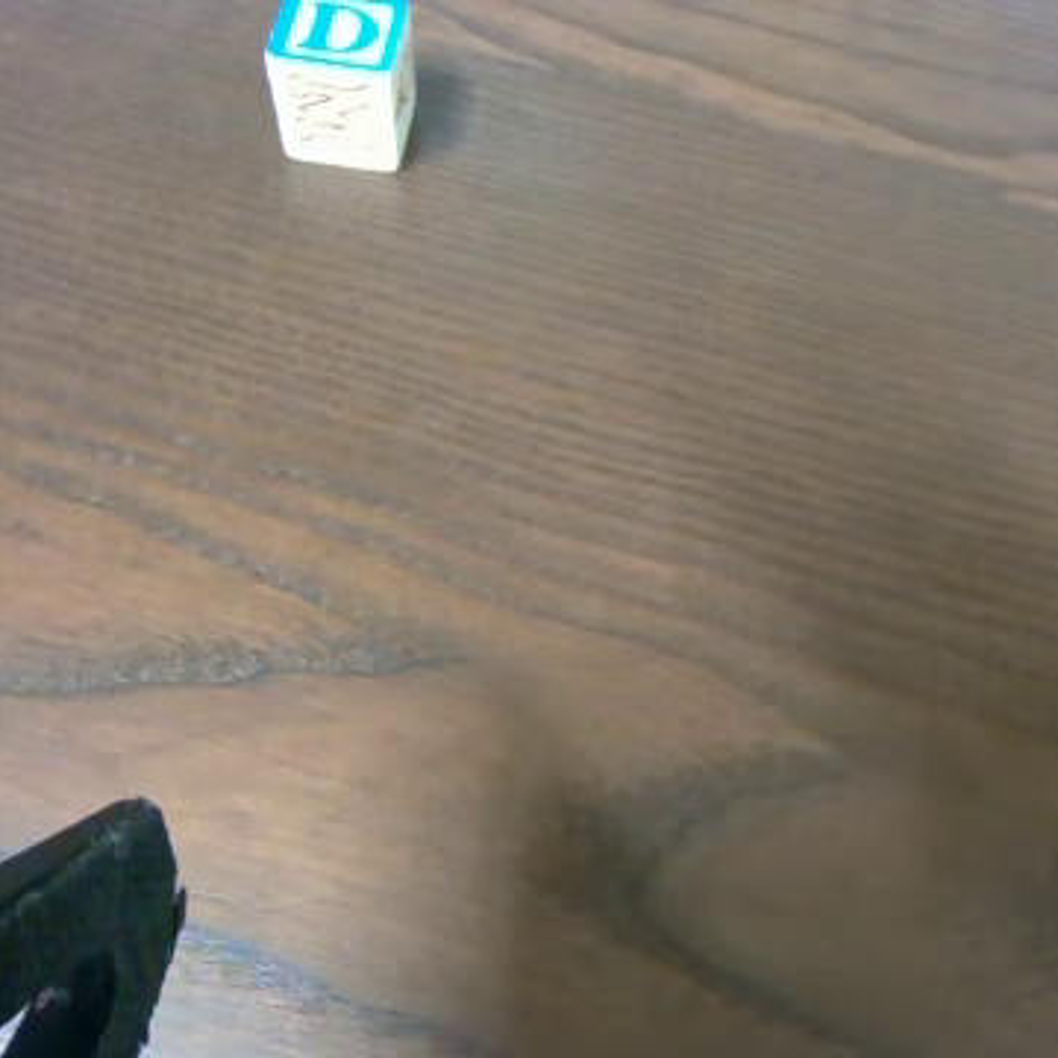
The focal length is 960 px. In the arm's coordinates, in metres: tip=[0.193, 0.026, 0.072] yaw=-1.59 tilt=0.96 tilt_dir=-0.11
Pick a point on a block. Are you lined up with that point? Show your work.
Block: at (342, 63)
Spot straight below the gripper: (562, 962)
Error right in the image ≈ -0.062 m
Error up in the image ≈ 0.187 m
Image right, in the arm's axes = (cos(yaw), sin(yaw)) = (cos(-1.59), sin(-1.59)) = (-0.019, -1.000)
Image up, in the arm's axes = (-sin(yaw), cos(yaw)) = (1.000, -0.019)
Move = error right × image right + error up × image up = -0.062 × (-0.019, -1.000) + 0.187 × (1.000, -0.019) = (0.188, 0.058) m
Goal = tip + move = (0.193, 0.026) + (0.188, 0.058) = (0.381, 0.084) m
Length of the move = √(0.188² + 0.058²) = 0.197 m
Lined up (within 0.02 m)? 0.197 ≥ 0.02, so no
